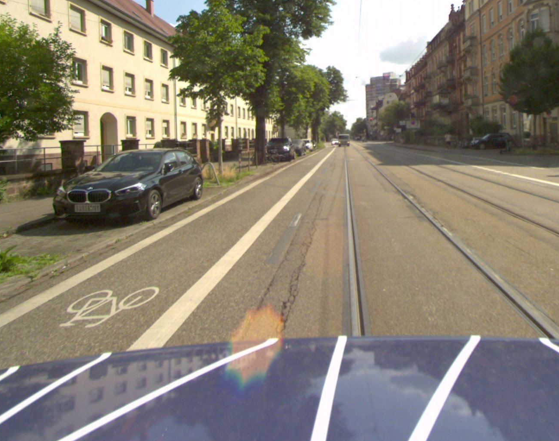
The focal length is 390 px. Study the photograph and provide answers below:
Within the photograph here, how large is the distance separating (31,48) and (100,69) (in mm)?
10423

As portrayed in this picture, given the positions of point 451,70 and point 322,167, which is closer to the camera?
point 322,167

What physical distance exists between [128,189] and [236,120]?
4769 centimetres

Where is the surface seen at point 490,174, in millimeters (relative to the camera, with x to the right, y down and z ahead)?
(8201, -1670, 14145)

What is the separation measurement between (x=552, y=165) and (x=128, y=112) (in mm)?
26633

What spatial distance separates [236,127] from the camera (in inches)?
2133

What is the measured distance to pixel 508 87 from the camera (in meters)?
25.7

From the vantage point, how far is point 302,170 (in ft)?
66.3

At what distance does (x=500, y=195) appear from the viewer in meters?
9.61

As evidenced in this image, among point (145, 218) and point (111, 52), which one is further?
point (111, 52)

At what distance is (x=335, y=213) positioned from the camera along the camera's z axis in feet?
28.8

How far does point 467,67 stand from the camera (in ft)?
146

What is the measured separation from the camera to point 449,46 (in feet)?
179

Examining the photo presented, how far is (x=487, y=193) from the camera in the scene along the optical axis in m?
9.90

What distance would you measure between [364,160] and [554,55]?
15.3 metres

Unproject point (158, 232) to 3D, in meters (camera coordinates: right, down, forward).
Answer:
(-2.29, 0.16, 8.45)

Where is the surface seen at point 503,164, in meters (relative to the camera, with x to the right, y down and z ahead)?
(11.47, -2.71, 18.43)

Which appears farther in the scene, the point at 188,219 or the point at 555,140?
the point at 555,140

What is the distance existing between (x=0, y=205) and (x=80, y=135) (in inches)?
557

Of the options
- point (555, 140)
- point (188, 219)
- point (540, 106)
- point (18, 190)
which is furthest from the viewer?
point (555, 140)

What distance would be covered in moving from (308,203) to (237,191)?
169 inches

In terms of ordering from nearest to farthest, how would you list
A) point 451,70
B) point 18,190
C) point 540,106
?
point 18,190, point 540,106, point 451,70

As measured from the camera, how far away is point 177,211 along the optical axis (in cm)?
1041
